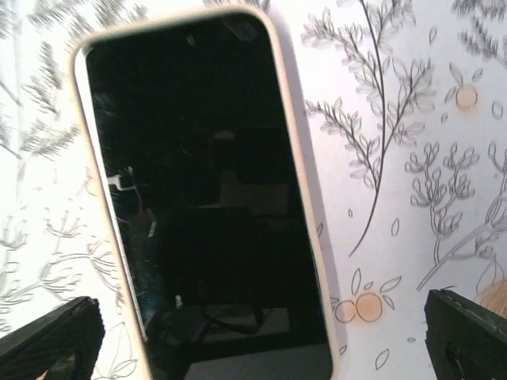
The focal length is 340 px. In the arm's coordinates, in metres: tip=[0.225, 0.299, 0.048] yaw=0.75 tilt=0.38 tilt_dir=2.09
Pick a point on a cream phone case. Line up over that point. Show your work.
Cream phone case: pixel (295, 120)
Where the gripper would land: (257, 270)
Gap right in the picture ≈ 0.016 m
Gap up in the picture ≈ 0.059 m
Picture right, in the arm's axes = (cos(yaw), sin(yaw)) = (cos(0.75), sin(0.75)) = (0.732, 0.682)
Picture up, in the arm's axes = (-sin(yaw), cos(yaw)) = (-0.682, 0.732)
Move = gap right · picture right + gap up · picture up = 0.016 · (0.732, 0.682) + 0.059 · (-0.682, 0.732) = (-0.029, 0.054) m
Goal = tip + move = (0.225, 0.299) + (-0.029, 0.054) = (0.196, 0.353) m
Distance to move = √((-0.029)² + 0.054²) = 0.061 m
Lined up before moving (within 0.02 m)? 0.061 ≥ 0.02, so no
